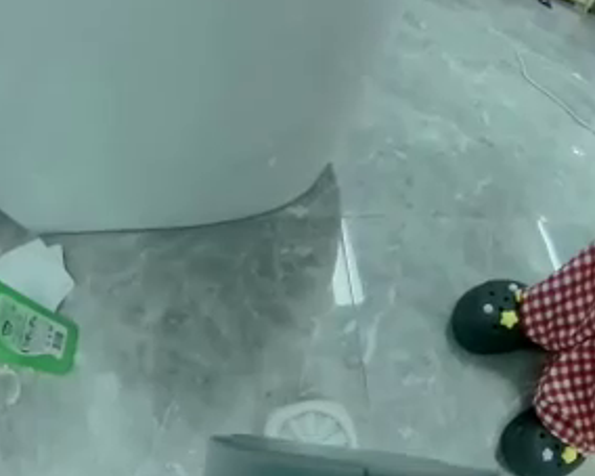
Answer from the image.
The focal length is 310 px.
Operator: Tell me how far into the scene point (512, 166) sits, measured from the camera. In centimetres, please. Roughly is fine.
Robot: about 64 cm
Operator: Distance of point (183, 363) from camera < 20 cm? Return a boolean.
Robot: false
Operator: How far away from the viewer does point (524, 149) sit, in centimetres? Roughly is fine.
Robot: about 68 cm
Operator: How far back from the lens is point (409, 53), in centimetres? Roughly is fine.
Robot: about 88 cm
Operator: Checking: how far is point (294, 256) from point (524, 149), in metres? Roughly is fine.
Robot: about 0.63 m
